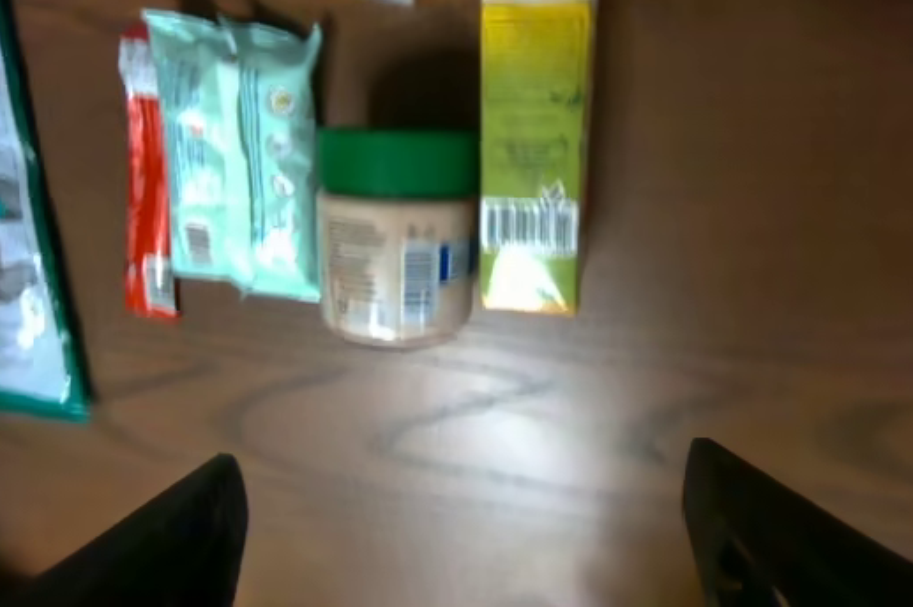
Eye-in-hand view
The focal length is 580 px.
Query: Does the red stick pack seen at (x=149, y=279) lie closer than 100 millimetres to the tips of the claw?
Result: no
